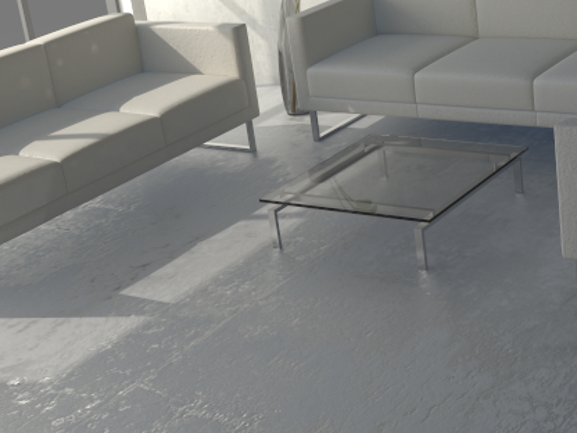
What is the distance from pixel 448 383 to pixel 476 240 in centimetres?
102

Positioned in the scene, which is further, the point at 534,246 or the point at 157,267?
the point at 157,267

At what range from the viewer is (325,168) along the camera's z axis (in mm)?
4783

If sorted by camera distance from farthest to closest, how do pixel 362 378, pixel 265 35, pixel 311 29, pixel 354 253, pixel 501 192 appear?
pixel 265 35 > pixel 311 29 > pixel 501 192 > pixel 354 253 > pixel 362 378

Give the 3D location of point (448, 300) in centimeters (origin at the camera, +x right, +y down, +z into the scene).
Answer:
(52, 27, 397)

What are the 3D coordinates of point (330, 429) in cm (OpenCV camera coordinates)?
(12, 58, 334)

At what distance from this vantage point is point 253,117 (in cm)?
569

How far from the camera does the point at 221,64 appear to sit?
5.64 meters

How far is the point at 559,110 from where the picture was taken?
4.90 metres

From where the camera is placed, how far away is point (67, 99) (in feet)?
18.3

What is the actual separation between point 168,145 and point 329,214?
2.75ft

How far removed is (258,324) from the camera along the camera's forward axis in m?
4.02

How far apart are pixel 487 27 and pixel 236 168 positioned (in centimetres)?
134

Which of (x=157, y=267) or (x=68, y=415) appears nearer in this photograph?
(x=68, y=415)

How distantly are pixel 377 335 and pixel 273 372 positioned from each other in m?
0.36

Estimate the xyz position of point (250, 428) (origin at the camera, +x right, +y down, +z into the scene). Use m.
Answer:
(-0.10, 0.58, 3.41)

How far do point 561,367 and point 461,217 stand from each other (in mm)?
1247

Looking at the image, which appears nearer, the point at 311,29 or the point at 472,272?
the point at 472,272

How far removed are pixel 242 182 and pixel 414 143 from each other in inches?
33.0

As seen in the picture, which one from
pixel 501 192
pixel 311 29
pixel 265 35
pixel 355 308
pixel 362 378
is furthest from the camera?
pixel 265 35

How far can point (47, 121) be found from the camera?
17.3ft

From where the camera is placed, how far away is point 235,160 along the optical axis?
5.66 metres

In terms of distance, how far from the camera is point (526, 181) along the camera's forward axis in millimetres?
4882
